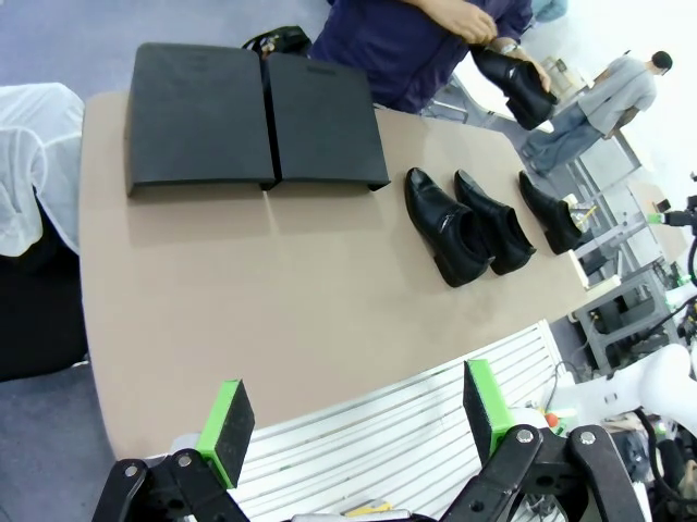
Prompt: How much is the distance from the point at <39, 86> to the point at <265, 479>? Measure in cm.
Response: about 94.0 centimetres

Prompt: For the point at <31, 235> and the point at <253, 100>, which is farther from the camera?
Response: the point at <31, 235>

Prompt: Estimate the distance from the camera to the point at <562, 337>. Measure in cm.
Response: about 238.9 centimetres

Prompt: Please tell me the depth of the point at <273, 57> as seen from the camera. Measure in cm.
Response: about 62.0 centimetres

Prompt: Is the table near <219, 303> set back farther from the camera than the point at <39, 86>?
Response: no

